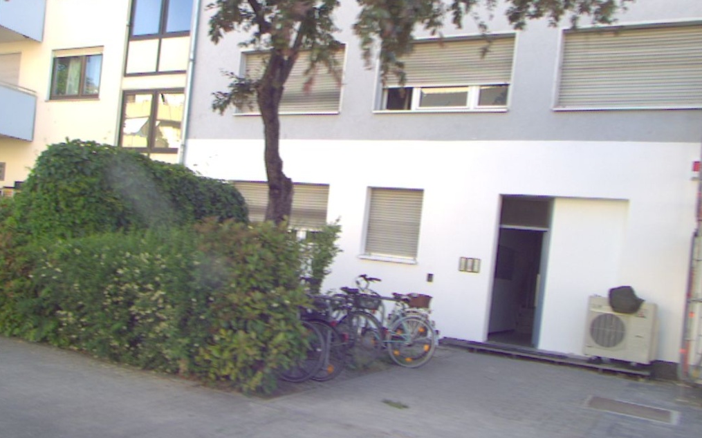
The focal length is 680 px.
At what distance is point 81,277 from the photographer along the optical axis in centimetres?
724

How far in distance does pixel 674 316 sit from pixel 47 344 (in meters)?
9.55

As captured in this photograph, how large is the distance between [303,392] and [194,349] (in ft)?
4.12

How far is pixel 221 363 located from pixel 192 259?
1077 mm

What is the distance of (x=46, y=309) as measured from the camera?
25.8 ft

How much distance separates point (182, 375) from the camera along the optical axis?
22.1 feet

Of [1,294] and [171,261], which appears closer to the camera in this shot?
[171,261]

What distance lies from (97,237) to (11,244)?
1.07 meters

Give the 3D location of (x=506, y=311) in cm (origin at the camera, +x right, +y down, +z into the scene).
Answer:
(350, 206, 1578)

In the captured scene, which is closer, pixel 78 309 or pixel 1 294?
pixel 78 309

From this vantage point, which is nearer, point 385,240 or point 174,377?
point 174,377

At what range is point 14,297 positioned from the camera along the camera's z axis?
7871 mm

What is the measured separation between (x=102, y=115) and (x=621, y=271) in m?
12.8

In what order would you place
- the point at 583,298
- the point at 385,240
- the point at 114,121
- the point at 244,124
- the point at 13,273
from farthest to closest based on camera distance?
the point at 114,121
the point at 244,124
the point at 385,240
the point at 583,298
the point at 13,273

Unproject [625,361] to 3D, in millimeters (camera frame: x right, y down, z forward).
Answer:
(4318, 2191, 11088)

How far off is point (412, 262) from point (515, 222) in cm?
202

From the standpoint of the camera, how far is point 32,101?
60.4ft

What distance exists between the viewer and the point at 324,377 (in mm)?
7986

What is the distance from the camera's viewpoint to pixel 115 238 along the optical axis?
840cm

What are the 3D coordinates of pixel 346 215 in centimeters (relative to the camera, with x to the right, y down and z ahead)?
(-13, -6, 1408)

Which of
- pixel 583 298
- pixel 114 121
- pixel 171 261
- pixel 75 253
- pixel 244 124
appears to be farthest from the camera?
pixel 114 121

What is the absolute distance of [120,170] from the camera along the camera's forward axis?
9.01m

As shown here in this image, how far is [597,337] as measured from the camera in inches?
447
